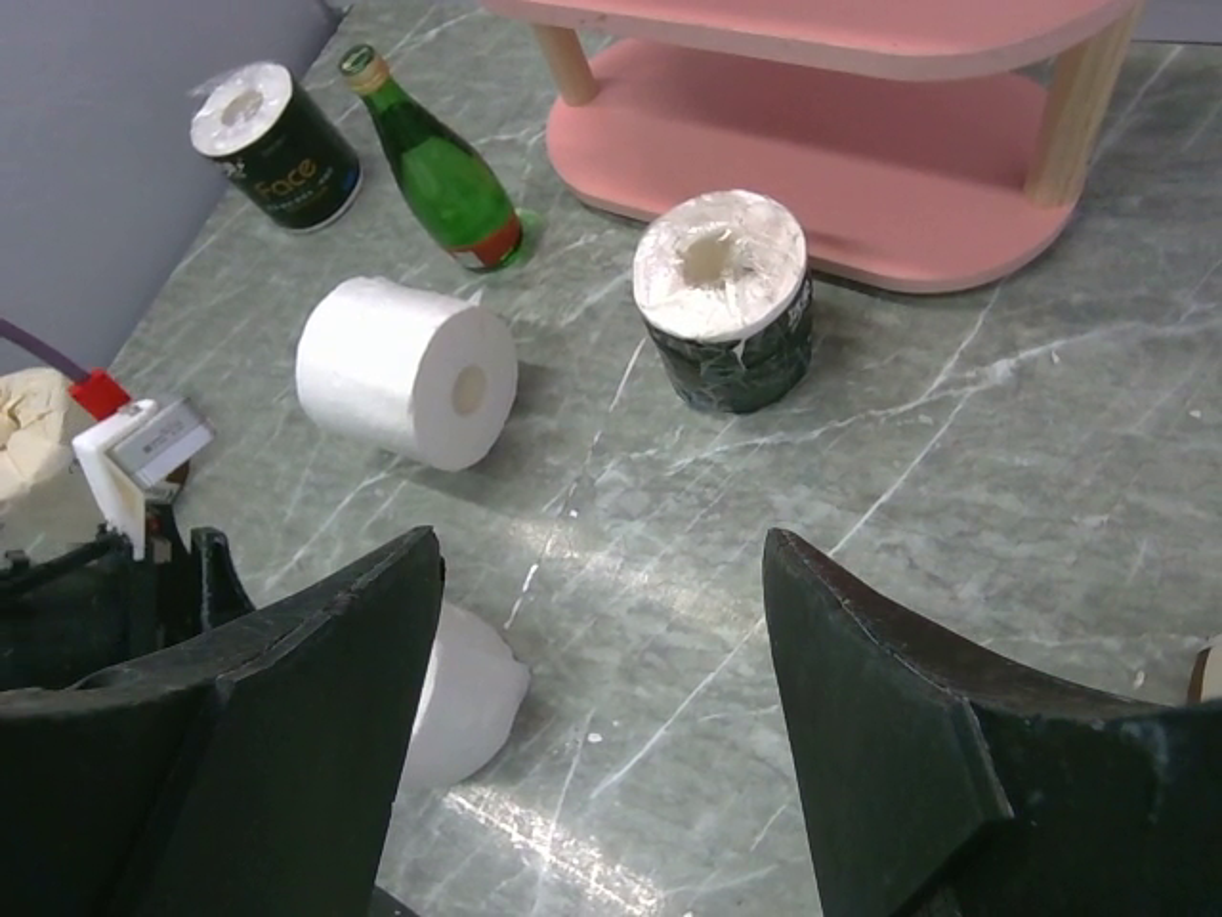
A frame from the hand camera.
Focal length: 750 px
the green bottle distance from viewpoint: 529 mm
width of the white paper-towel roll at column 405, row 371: 143 mm
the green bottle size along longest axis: 184 mm
